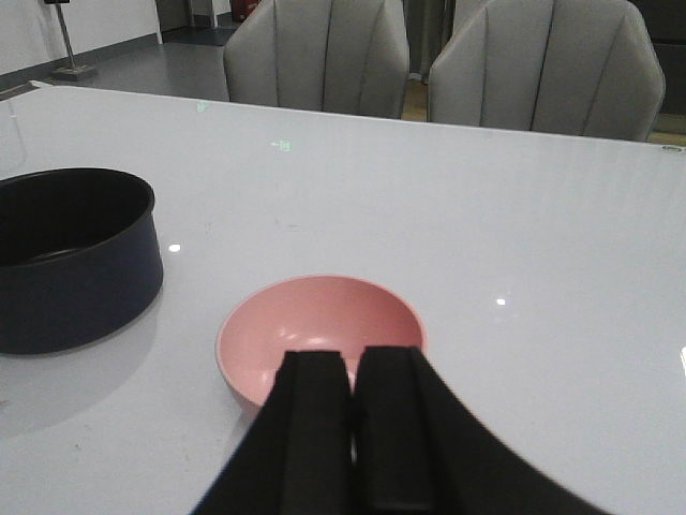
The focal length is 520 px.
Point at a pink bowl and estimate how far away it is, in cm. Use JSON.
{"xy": [341, 313], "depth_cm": 40.8}
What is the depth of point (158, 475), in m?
0.323
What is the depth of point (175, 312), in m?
0.457
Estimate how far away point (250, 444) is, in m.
0.080
